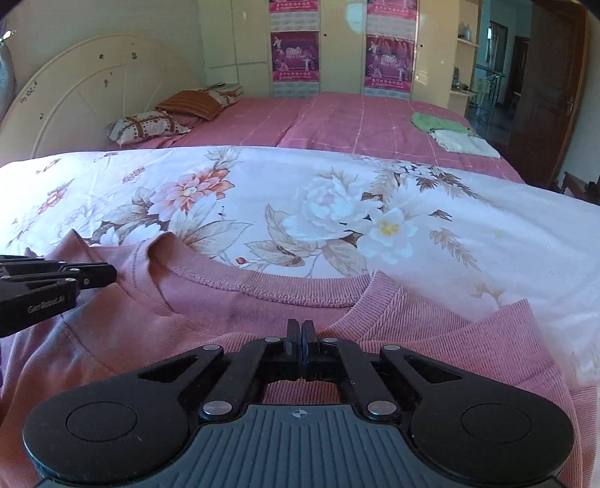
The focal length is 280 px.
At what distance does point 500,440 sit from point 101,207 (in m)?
0.39

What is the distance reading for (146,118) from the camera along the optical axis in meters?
1.10

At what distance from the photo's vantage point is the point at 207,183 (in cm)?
29.1

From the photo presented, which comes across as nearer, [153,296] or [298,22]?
[153,296]

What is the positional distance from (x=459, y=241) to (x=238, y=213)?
19.9cm

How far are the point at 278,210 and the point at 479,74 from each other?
4253mm

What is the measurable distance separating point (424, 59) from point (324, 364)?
2.44 m

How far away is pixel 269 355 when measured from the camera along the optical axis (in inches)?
3.74

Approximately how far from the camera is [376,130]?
104.1 centimetres

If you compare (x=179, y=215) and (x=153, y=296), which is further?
(x=179, y=215)

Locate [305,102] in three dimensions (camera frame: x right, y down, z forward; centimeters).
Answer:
(3.2, -96.7, 154.1)

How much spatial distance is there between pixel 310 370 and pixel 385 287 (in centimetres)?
9.6

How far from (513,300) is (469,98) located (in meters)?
2.89

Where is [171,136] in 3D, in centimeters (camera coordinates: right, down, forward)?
(-63.1, -60.2, 118.0)

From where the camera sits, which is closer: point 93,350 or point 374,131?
point 93,350

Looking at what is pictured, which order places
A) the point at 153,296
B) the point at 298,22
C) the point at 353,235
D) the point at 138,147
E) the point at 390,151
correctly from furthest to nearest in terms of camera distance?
the point at 298,22
the point at 138,147
the point at 390,151
the point at 353,235
the point at 153,296

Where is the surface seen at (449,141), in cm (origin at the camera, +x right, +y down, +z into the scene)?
(61.5, -48.5, 96.5)

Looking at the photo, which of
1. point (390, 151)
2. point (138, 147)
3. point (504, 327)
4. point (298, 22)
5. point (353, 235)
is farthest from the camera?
point (298, 22)

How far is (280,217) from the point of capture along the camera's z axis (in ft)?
0.80

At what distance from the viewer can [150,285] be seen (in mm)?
181

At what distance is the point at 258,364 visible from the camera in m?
0.08

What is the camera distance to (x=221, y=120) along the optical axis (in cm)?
138.0

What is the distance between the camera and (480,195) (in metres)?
0.26
